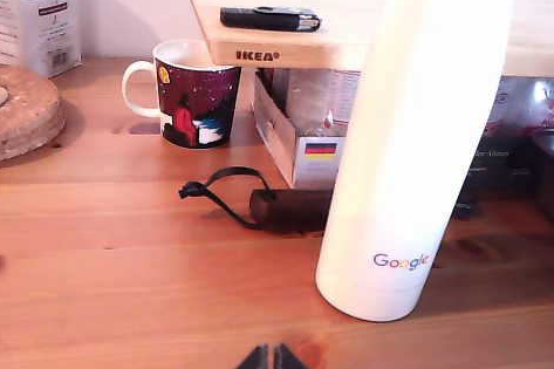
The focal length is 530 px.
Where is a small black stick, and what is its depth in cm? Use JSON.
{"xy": [269, 18], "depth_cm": 36.2}
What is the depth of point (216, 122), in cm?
50.4
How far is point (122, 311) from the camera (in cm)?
33.2
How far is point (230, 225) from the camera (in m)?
0.42
